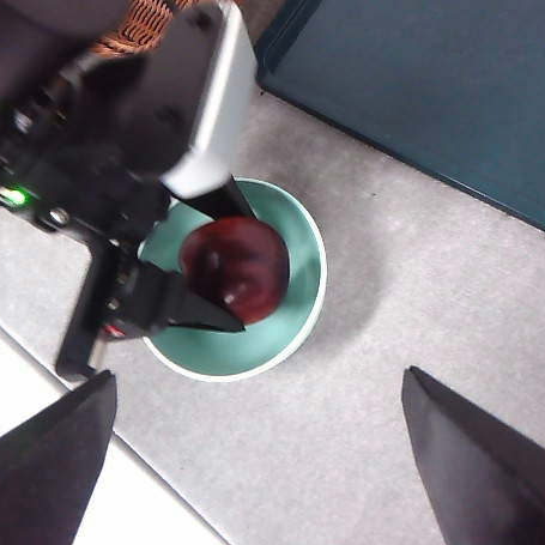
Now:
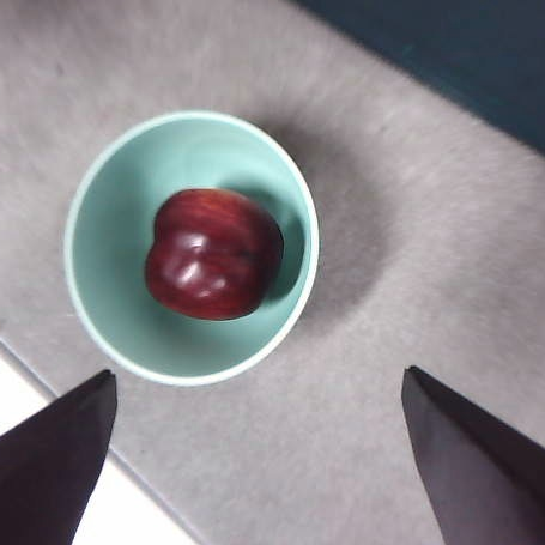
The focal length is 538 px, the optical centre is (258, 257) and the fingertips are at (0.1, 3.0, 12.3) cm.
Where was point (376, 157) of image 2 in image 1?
[369, 215]
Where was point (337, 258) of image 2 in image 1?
[342, 294]
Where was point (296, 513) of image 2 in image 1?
[317, 513]
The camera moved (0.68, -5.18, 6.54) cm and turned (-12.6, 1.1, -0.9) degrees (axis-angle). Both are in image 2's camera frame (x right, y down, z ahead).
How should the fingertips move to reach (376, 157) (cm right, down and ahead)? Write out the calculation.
In image 1: (369, 215)
Lens distortion: small
With the camera's turn undone = (369, 215) rotated by (12.6, -1.1, 0.9) degrees = (364, 94)
Shift in y = 94 − 157 = -63 px
Pixels from centre = 94 − 257 = -163 px
Depth = (focal length × move down − pixels from centre × move ahead) ÷ shift = (538 × (-5.18) − (-163) × 6.54) ÷ (-63) = (-2786.84 − (-1066.02)) ÷ (-63) = -1720.82 ÷ (-63) = 27.3 cm
Right of the camera = (x − centre x) × depth ÷ focal length = (376 − 258) × 27.3 ÷ 538 = 6.0 cm
Down from the camera = (y − centre y) × depth ÷ focal length = (157 − 257) × 27.3 ÷ 538 = -5.1 cm
From the fingertips = (right, down, depth) − fingertips = (6.0, -5.1, 27.3) − (0.1, 3.0, 12.3) = (5.9, -8.1, 15.0) cm
Would the fingertips close on that exact spot? no
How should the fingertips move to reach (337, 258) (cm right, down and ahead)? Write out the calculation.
In image 1: (342, 294)
Lens distortion: small
With the camera's turn undone = (342, 294) rotated by (12.6, -1.1, 0.9) degrees = (332, 176)
Shift in y = 176 − 258 = -82 px
Pixels from centre = 176 − 257 = -81 px
Depth = (focal length × move down − pixels from centre × move ahead) ÷ shift = (538 × (-5.18) − (-81) × 6.54) ÷ (-82) = (-2786.84 − (-529.74)) ÷ (-82) = -2257.1 ÷ (-82) = 27.5 cm
Right of the camera = (x − centre x) × depth ÷ focal length = (337 − 258) × 27.5 ÷ 538 = 4.0 cm
Down from the camera = (y − centre y) × depth ÷ focal length = (258 − 257) × 27.5 ÷ 538 = 0.1 cm
From the fingertips = (right, down, depth) − fingertips = (4.0, 0.1, 27.5) − (0.1, 3.0, 12.3) = (3.9, -2.9, 15.2) cm
Would the fingertips close on that exact spot? no
